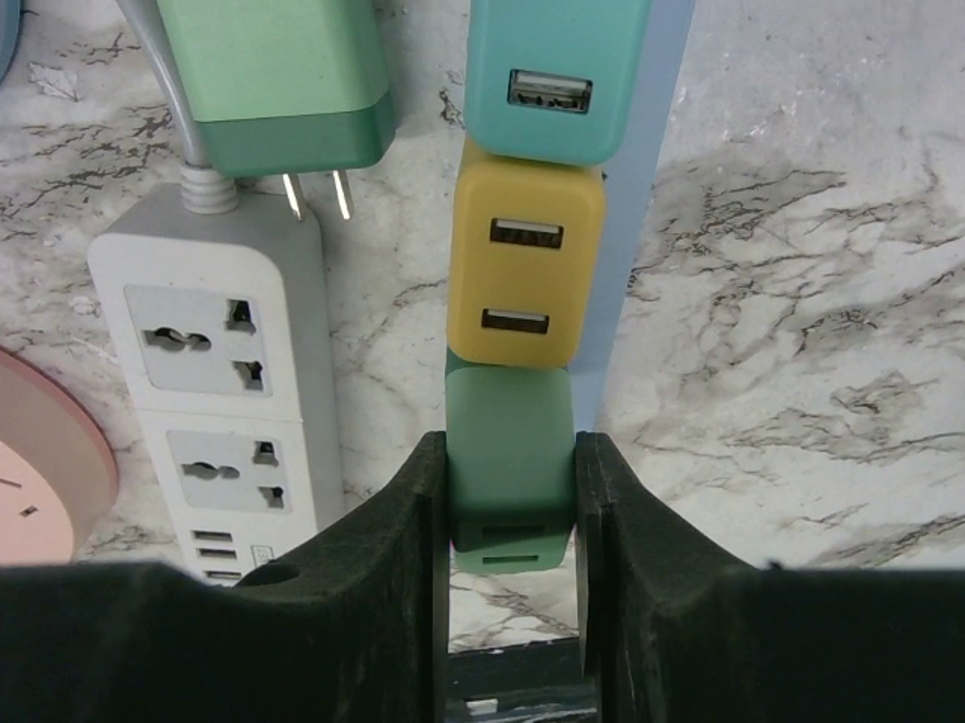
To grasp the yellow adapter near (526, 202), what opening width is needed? Close to 2.5 centimetres.
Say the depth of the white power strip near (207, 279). I'd say 16.3 centimetres.
